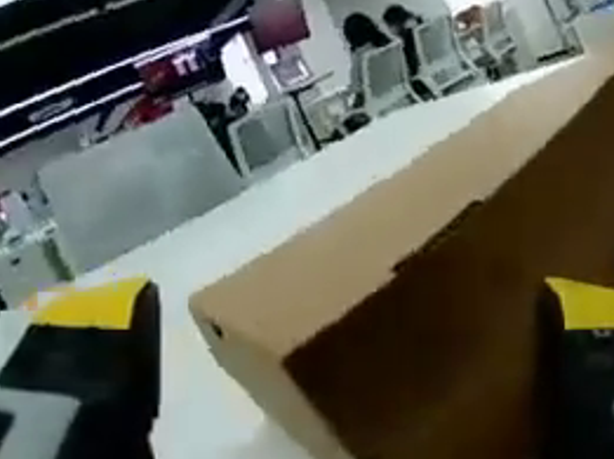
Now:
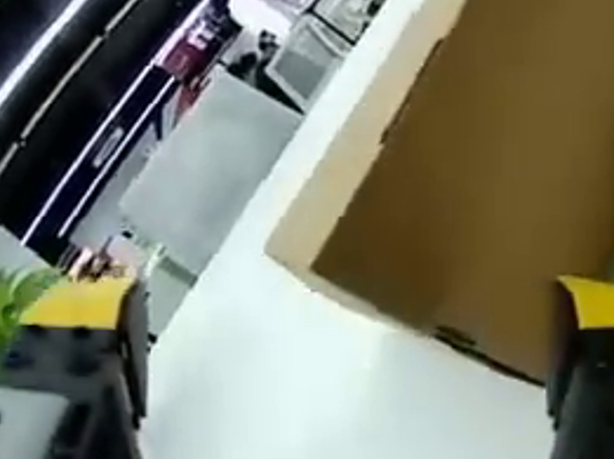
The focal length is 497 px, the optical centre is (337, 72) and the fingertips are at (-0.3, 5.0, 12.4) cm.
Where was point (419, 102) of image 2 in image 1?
[437, 249]
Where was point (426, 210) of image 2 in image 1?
[403, 345]
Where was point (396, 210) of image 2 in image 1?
[379, 335]
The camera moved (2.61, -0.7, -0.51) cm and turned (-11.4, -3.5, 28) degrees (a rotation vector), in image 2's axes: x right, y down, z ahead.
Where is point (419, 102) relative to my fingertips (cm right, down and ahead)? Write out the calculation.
Same point in image 1: (437, 249)
Lens distortion: too large to triangulate
Estimated depth ≈ 14.4 cm
Right of the camera = (x − centre x) × depth ÷ focal length = (419 − 337) × 14.4 ÷ 497 = 2.4 cm
Down from the camera = (y − centre y) × depth ÷ focal length = (102 − 72) × 14.4 ÷ 497 = 0.9 cm
Offset = (right, down, depth) − fingertips = (2.4, 0.9, 14.4) − (-0.3, 5.0, 12.4) = (2.7, -4.1, 2.0) cm
Between the fingers? no
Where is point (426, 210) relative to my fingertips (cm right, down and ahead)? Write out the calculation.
Same point in image 1: (403, 345)
Lens distortion: too large to triangulate
Estimated depth ≈ 13.7 cm
Right of the camera ≈ 2.6 cm
Down from the camera ≈ 4.0 cm
Offset = (right, down, depth) − fingertips = (2.6, 4.0, 13.7) − (-0.3, 5.0, 12.4) = (2.9, -1.0, 1.3) cm
Between the fingers? maybe
